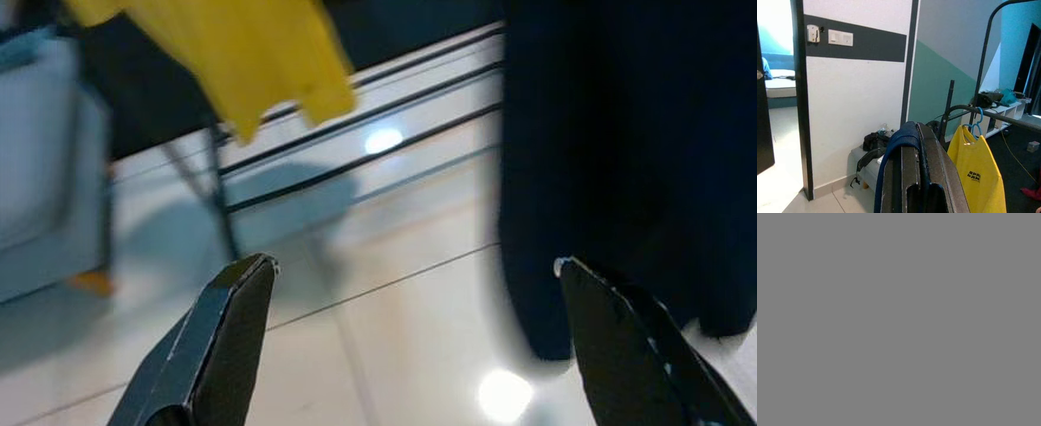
What's the z-distance of the spot at pixel column 974, row 138 from the camera?
A. 640 millimeters
B. 313 millimeters
Answer: A
is the spot at pixel column 954, row 179 more distant from the lens than the spot at pixel column 805, row 105
A. Yes
B. No
Answer: B
which is deeper the spot at pixel column 854, row 10 or the spot at pixel column 978, row 177
A. the spot at pixel column 854, row 10
B. the spot at pixel column 978, row 177
Answer: A
Camera-to-spot at pixel column 807, row 193 range?
A. 2380 millimeters
B. 1219 millimeters
Answer: B
Find the real distance, not the image one, between the spot at pixel column 807, row 193 and the spot at pixel column 978, row 177.
A. 1155 millimeters
B. 110 millimeters
C. 527 millimeters
D. 241 millimeters
Answer: A
